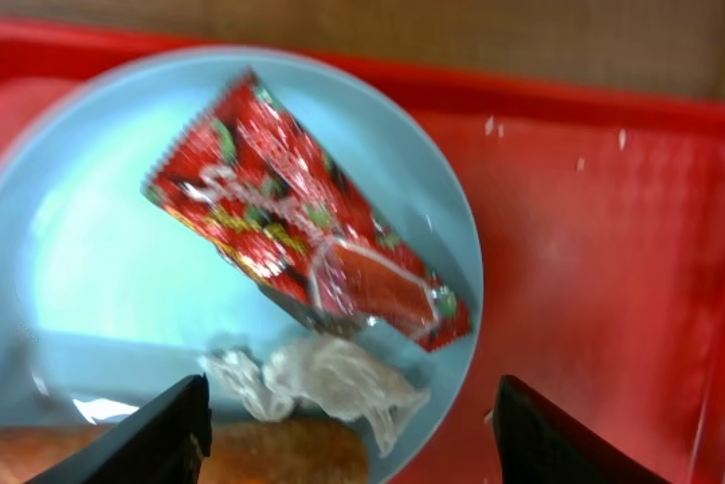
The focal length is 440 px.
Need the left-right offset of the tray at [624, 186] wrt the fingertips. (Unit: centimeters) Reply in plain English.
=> Roughly 14.0 cm to the right for the tray at [624, 186].
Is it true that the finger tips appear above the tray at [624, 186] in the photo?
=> No.
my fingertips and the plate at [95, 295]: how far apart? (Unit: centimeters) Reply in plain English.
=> It measures 11.4 cm.
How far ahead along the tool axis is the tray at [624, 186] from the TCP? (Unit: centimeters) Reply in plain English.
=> 14.4 cm in the pointing direction.
